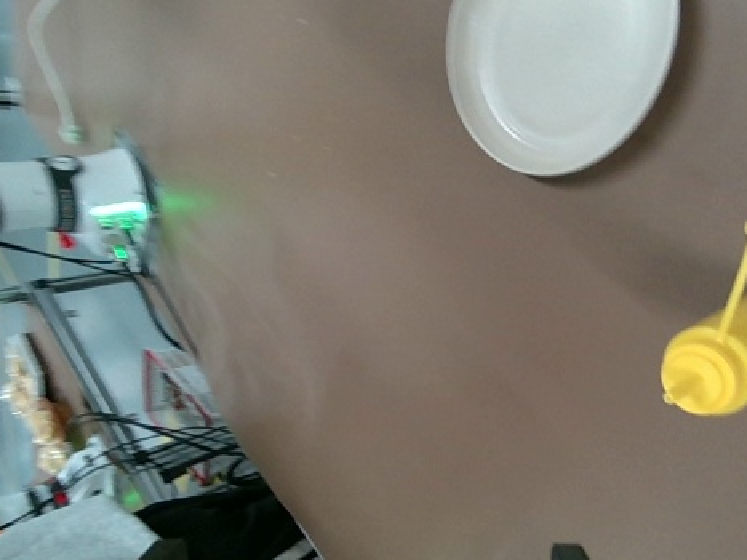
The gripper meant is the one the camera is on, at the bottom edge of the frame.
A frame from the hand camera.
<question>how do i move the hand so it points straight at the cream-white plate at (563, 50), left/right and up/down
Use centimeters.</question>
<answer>right: 13.0, then up: 24.1</answer>
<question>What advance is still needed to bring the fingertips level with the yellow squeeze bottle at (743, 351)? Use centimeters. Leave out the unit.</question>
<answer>14.9</answer>
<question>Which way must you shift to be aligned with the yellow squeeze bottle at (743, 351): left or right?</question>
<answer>right</answer>
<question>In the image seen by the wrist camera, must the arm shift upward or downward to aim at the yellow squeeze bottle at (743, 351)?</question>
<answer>up</answer>
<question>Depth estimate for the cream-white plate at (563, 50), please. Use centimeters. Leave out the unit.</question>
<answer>47.9</answer>
